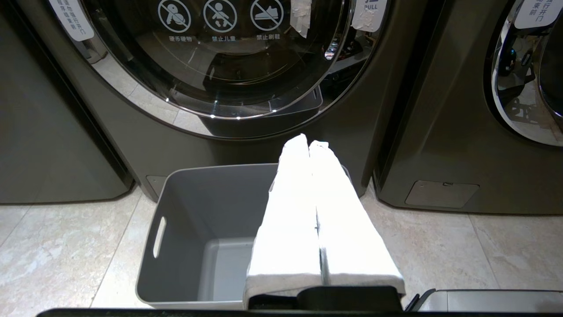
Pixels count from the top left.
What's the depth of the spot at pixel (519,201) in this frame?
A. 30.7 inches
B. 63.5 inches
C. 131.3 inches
A.
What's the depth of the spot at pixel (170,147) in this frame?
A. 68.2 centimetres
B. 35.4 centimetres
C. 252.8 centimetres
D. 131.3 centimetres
A.
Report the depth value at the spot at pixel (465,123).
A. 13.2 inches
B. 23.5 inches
B.
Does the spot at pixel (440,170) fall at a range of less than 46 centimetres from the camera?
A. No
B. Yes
A.
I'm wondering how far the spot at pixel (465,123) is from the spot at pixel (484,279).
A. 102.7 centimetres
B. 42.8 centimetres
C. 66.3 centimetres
B.
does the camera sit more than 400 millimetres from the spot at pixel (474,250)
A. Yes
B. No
A.
